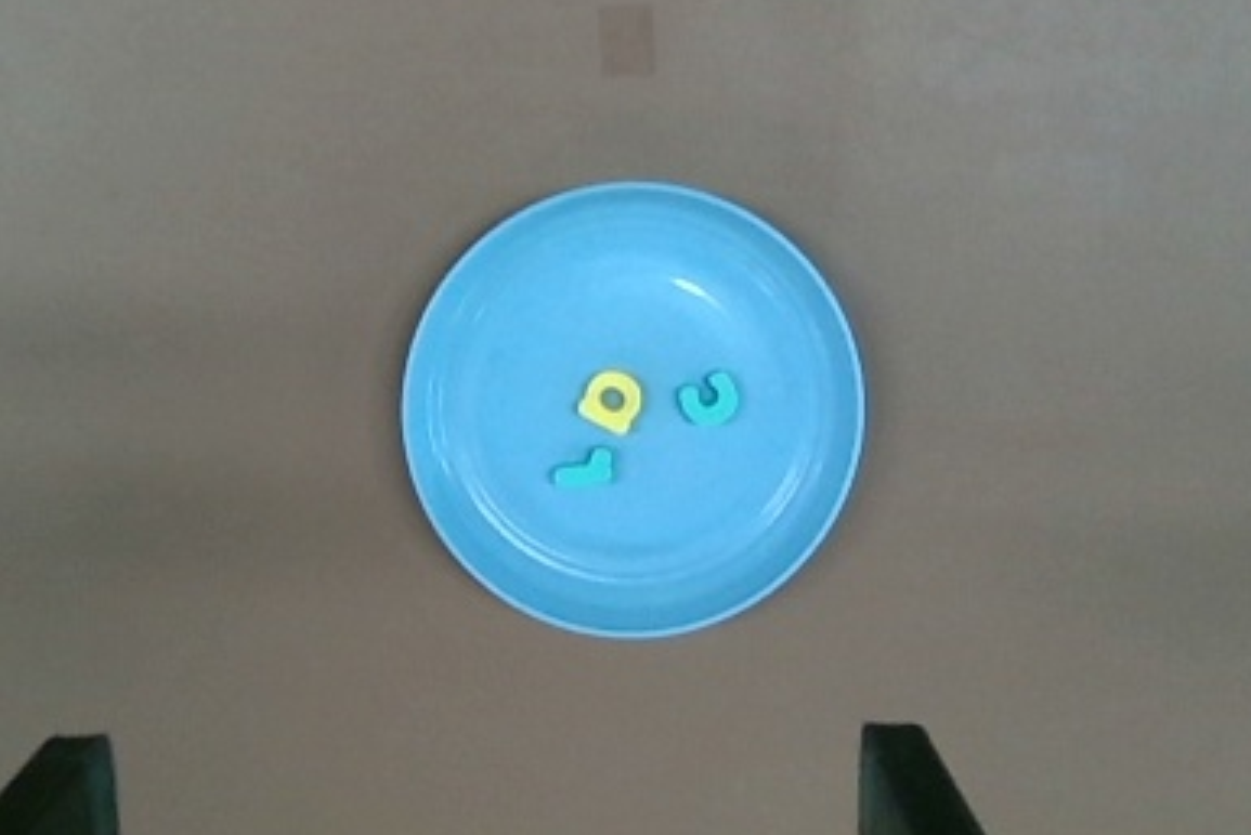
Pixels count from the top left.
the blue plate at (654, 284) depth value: 0.555 m
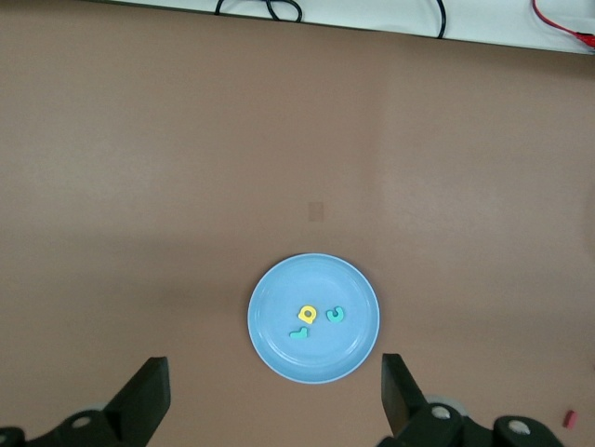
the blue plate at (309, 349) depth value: 0.561 m
